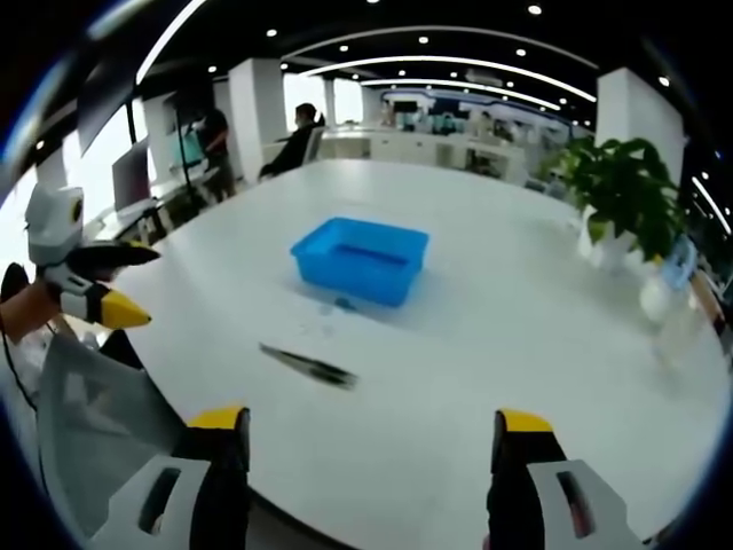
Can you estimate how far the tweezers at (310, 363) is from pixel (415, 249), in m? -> Approximately 0.226 metres
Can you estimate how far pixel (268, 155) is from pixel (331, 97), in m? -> Approximately 2.689 metres
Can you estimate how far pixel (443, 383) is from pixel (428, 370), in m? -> Approximately 0.021 metres
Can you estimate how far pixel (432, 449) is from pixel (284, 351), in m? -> Approximately 0.187 metres
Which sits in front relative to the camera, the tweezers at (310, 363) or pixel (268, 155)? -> The tweezers at (310, 363)
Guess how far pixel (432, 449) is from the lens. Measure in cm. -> Approximately 17.5 centimetres
